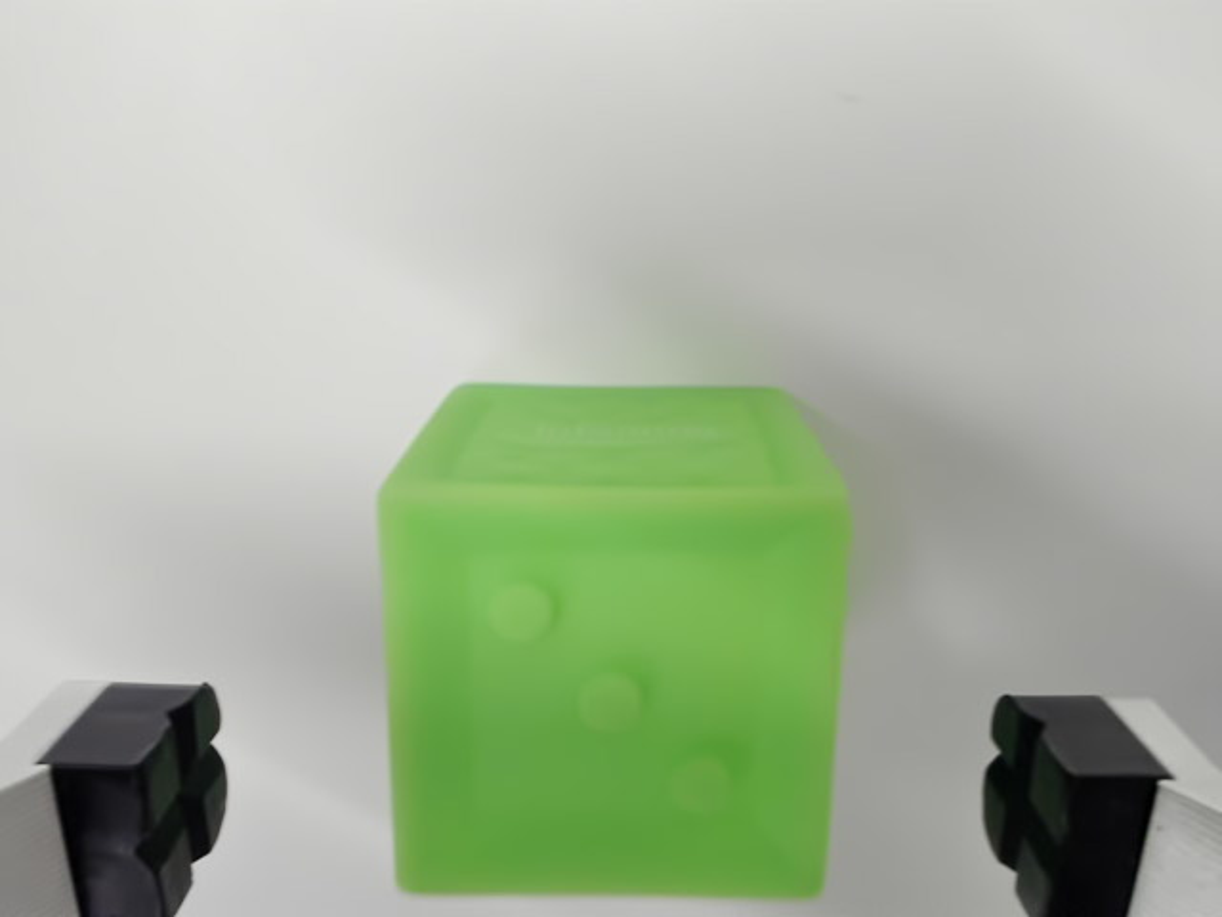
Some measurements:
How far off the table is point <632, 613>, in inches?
2.1 in
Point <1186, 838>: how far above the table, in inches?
3.1 in
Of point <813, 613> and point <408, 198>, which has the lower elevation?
Point <408, 198>
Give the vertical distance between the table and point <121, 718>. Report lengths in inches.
2.6 in
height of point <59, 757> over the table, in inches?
2.9 in
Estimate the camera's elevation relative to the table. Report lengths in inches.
6.0 in
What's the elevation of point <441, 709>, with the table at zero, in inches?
2.2 in
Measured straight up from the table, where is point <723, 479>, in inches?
1.8 in
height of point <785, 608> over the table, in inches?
2.2 in
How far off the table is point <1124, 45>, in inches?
0.0 in
